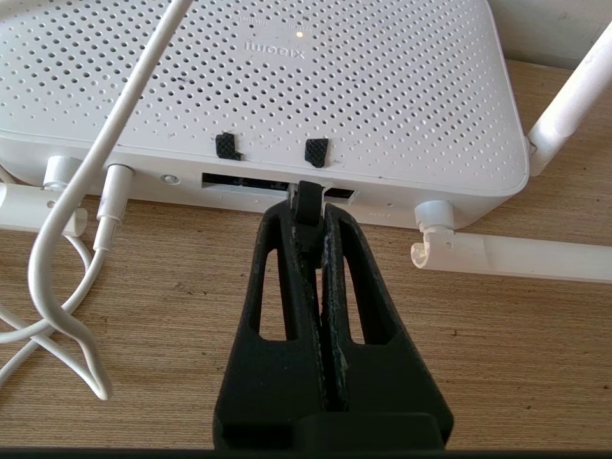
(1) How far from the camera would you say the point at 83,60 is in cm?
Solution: 13.8 centimetres.
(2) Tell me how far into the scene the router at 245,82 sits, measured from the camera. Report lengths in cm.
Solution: 14.8 centimetres.
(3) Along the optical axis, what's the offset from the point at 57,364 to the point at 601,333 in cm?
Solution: 5.3 centimetres.
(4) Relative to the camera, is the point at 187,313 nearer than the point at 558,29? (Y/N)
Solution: Y.
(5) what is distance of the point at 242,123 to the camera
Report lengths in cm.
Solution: 14.2 centimetres.
